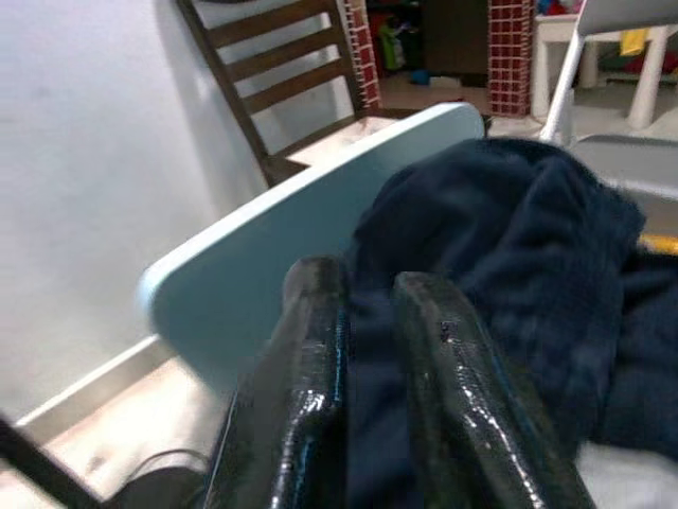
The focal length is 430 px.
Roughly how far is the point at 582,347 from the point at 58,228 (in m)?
0.996

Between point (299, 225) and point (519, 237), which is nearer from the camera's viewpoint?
point (519, 237)

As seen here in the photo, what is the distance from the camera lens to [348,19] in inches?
45.86

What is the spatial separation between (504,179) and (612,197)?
7.3 centimetres

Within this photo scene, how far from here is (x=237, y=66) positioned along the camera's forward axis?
0.962 meters

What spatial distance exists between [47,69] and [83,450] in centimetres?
80.6

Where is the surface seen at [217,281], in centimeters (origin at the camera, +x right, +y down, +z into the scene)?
(-9.2, 2.2, 32.3)

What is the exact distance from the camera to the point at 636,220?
0.236 meters

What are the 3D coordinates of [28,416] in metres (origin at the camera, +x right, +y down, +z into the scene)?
(-0.697, 0.367, 0.959)

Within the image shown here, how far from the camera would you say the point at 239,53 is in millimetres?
1001

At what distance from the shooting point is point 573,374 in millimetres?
169

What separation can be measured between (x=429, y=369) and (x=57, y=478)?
0.755m

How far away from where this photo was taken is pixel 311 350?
0.207 ft

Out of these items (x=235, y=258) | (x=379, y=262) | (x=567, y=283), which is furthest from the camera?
(x=235, y=258)

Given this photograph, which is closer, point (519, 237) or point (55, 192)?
point (519, 237)

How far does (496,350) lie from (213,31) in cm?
103.0

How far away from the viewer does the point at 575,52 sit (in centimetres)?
76.5

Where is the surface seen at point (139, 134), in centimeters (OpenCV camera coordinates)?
(-43.8, -25.9, 93.7)

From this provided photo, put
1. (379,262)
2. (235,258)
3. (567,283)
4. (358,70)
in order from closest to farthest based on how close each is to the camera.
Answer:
(567,283) → (379,262) → (235,258) → (358,70)

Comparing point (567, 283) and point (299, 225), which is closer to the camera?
point (567, 283)

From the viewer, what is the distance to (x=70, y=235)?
0.911m

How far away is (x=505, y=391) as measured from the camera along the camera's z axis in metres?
0.059

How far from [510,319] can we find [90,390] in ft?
3.632
